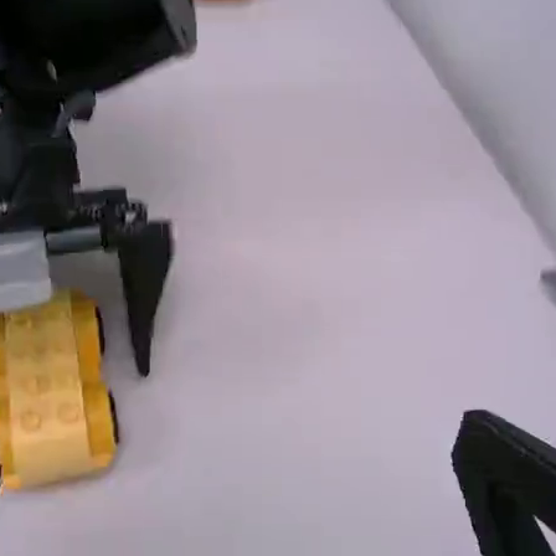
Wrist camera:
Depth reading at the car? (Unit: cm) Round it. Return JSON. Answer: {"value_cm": 23}
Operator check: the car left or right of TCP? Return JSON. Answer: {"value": "left"}
